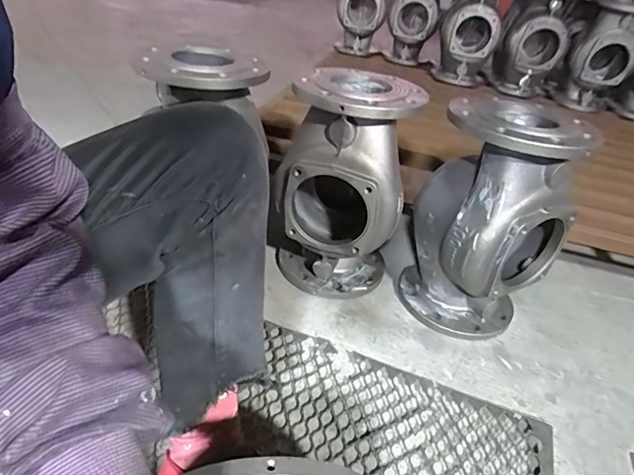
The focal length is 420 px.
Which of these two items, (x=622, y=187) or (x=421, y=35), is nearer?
(x=622, y=187)

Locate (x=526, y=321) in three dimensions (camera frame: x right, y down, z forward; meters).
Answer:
(0.402, 0.161, 0.811)

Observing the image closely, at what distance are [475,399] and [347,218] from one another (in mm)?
389

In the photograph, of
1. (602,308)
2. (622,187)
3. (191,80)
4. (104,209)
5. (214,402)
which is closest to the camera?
(104,209)

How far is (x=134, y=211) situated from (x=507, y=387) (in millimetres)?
618

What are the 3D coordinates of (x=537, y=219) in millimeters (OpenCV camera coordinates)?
(321, -26, 617)

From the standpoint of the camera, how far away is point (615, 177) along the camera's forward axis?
108.4 cm

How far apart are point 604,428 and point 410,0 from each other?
211.9 cm

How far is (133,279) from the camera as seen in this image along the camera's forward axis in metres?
0.357

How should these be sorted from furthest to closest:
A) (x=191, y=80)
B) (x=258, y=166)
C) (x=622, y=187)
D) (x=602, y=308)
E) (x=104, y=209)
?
1. (x=622, y=187)
2. (x=602, y=308)
3. (x=191, y=80)
4. (x=258, y=166)
5. (x=104, y=209)

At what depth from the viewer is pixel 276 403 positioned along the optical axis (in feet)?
1.968

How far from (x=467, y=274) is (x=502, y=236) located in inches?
3.47

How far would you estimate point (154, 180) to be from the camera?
0.338 m

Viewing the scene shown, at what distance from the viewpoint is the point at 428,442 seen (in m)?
0.578

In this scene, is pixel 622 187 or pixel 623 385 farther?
pixel 622 187

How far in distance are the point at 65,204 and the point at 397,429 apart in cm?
50.9

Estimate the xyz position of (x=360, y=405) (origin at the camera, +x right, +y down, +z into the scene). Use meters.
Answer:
(0.063, 0.243, 0.613)

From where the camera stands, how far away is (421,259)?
0.795 meters

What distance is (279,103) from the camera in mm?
1222

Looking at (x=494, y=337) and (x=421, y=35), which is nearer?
(x=494, y=337)

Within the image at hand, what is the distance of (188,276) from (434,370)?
46.6 cm

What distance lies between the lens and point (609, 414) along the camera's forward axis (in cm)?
64.6

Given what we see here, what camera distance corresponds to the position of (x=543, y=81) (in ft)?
6.115
